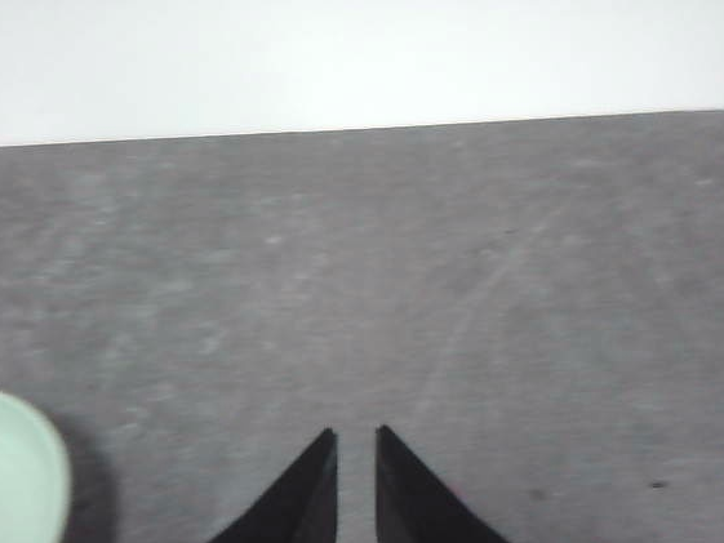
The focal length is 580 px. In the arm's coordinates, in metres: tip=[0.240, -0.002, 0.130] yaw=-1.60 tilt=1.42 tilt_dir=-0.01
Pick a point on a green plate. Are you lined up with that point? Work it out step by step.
Green plate: pixel (0, 461)
Where the gripper would land if it went straight down: below the image
Gap right in the image ≈ -0.171 m
Gap up in the image ≈ 0.103 m
Image right, in the arm's axes = (cos(yaw), sin(yaw)) = (cos(-1.60), sin(-1.60)) = (-0.029, -1.000)
Image up, in the arm's axes = (-sin(yaw), cos(yaw)) = (1.000, -0.029)
Move = gap right × image right + gap up × image up = -0.171 × (-0.029, -1.000) + 0.103 × (1.000, -0.029) = (0.108, 0.168) m
Target = tip + move = (0.240, -0.002) + (0.108, 0.168) = (0.348, 0.166) m
Distance to move = √(0.108² + 0.168²) = 0.200 m
Lined up (within 0.02 m)? 0.200 ≥ 0.02, so no
